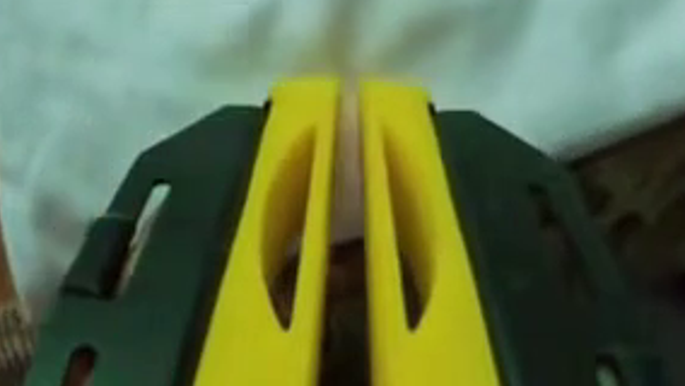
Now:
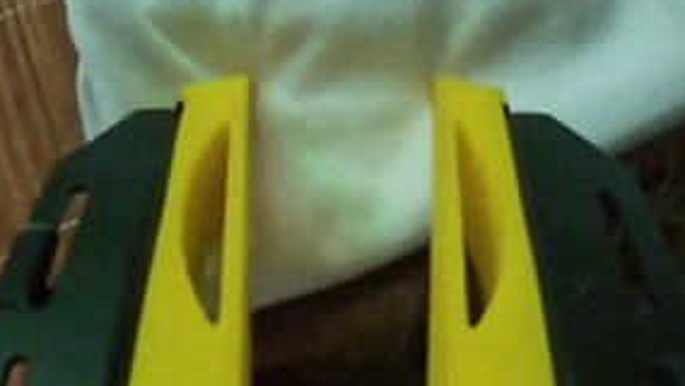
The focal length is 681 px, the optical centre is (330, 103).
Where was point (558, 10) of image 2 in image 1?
[467, 31]
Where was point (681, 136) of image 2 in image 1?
[575, 163]
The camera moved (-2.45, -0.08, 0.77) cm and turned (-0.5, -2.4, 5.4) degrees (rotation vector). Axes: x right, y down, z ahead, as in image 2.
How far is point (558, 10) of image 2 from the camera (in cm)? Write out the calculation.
Match in image 1: (467, 31)
Lens distortion: too large to triangulate
Estimated depth ≈ 21.8 cm
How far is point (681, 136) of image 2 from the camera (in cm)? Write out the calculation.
Match in image 1: (575, 163)
Lens distortion: too large to triangulate
Estimated depth ≈ 21.7 cm
